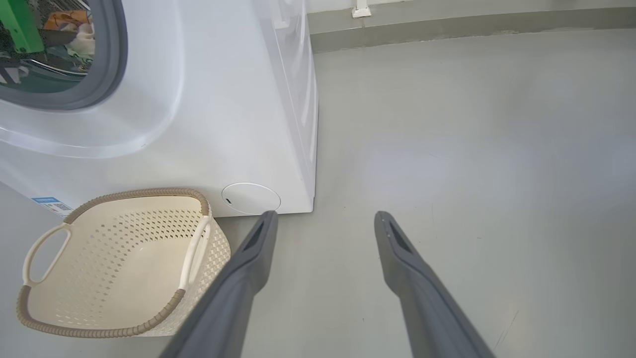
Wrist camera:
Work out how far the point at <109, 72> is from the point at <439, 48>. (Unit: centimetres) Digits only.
94.2
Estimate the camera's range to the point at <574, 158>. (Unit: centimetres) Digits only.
47.6
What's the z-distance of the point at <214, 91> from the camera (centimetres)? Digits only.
27.0
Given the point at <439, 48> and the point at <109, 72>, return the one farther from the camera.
point at <439, 48>
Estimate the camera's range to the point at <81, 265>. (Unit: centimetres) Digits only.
39.6
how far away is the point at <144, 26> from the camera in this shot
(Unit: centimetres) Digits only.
23.2
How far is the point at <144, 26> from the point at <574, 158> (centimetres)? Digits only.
74.7
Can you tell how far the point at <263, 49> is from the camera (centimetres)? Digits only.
23.5
